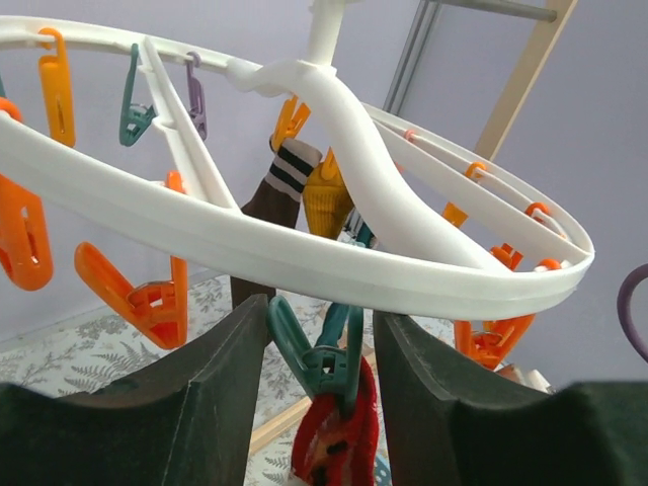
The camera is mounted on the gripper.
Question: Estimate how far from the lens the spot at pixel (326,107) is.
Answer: 218 mm

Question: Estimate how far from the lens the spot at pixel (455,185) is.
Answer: 249 mm

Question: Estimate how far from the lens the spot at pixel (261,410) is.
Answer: 627 mm

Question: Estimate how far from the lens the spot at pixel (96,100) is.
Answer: 518 mm

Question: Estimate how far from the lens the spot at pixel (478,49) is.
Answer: 767 mm

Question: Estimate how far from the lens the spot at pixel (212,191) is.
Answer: 135 mm

